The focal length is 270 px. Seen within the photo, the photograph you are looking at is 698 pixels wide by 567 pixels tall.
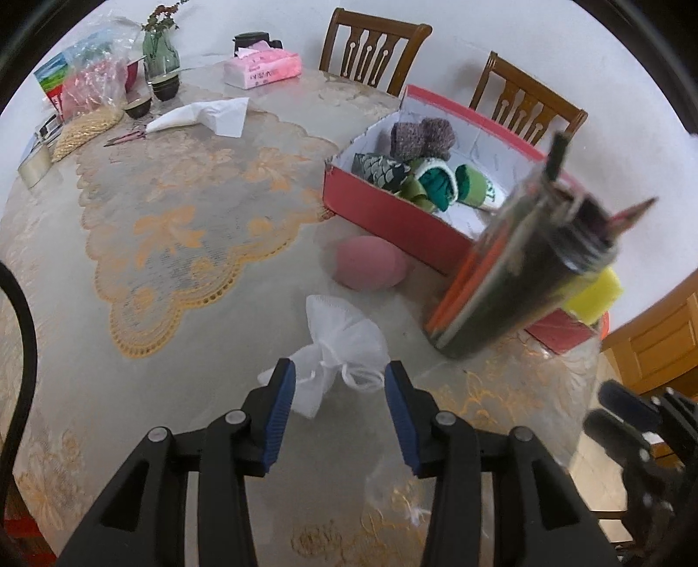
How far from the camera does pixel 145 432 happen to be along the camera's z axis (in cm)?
12.8

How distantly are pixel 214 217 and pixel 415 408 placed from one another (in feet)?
0.717

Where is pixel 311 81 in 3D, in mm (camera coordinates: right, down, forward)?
(-53, -440, 411)

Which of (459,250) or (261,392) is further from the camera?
(459,250)

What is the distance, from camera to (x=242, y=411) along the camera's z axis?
0.080 meters

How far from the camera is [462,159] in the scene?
268mm

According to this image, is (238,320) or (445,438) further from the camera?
(238,320)

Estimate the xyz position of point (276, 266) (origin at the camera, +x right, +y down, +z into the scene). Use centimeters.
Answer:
(-4.6, -2.4, 19.8)

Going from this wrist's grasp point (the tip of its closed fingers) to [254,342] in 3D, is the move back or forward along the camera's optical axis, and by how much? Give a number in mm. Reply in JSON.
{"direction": "forward", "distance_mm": 39}

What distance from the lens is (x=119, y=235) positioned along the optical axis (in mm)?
195

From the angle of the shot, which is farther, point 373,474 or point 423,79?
point 423,79

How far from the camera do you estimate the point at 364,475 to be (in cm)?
13.8

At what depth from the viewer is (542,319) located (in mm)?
174

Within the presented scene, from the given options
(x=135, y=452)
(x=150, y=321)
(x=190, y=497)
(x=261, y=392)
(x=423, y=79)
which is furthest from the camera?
(x=423, y=79)

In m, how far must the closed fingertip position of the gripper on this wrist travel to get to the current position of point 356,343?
0.024

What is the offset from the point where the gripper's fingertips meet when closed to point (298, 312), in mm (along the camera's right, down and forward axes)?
(-27, -24, 52)

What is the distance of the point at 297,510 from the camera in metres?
0.122

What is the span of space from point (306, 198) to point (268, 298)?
4.27 inches

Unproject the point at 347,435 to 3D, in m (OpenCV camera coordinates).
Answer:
(0.006, 0.085, 0.149)

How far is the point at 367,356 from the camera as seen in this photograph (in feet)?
0.477

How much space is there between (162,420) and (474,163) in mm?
392

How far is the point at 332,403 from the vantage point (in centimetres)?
15.7

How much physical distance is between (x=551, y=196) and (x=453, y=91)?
117.4 centimetres

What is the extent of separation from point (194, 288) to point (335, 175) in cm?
13.9

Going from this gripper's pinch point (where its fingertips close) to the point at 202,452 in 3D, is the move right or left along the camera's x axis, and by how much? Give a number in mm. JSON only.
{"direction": "left", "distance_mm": 38}

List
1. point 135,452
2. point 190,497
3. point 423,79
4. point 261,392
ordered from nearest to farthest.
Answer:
point 135,452 → point 261,392 → point 190,497 → point 423,79

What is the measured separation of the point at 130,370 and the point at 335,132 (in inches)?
13.59
